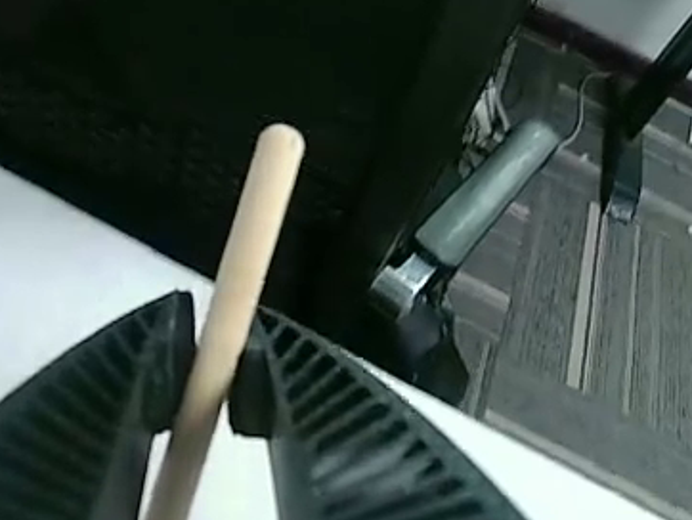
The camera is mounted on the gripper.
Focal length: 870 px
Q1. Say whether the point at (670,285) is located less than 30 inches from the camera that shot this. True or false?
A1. false

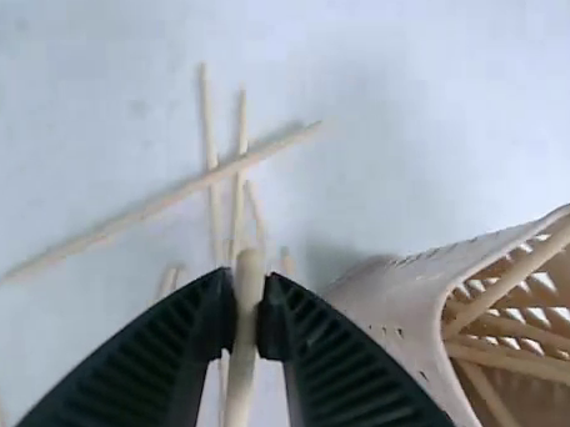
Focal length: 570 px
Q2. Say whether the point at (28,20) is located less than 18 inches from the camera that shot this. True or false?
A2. true

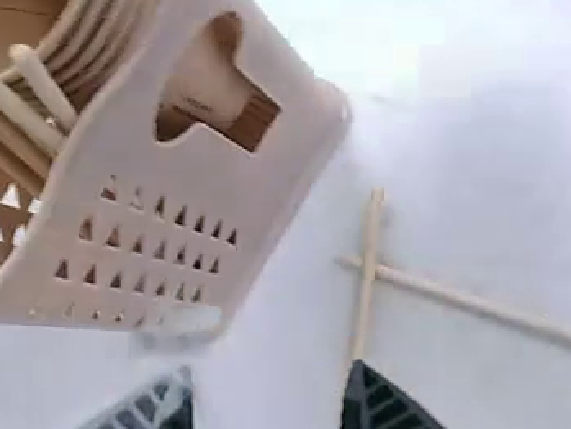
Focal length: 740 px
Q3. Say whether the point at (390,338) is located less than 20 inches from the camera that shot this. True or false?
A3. true

